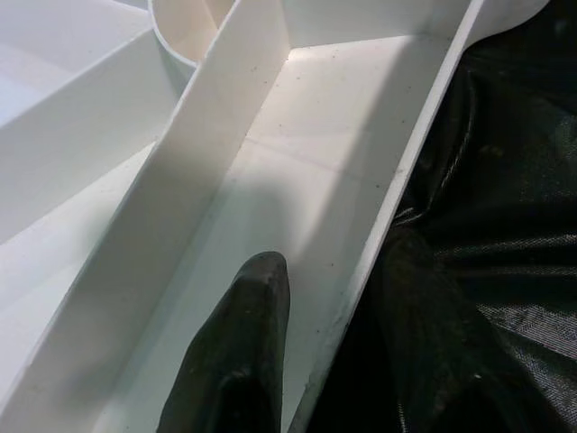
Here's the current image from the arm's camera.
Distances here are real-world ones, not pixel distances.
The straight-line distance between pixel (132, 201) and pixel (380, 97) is 99mm.
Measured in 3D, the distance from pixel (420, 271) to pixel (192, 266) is 92mm.
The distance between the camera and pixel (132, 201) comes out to 114mm.
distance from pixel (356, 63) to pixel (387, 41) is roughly 17mm
